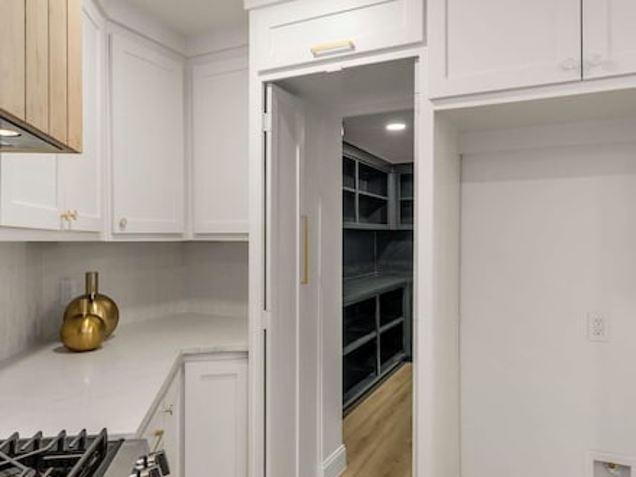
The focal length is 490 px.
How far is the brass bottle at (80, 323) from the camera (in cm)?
202.5
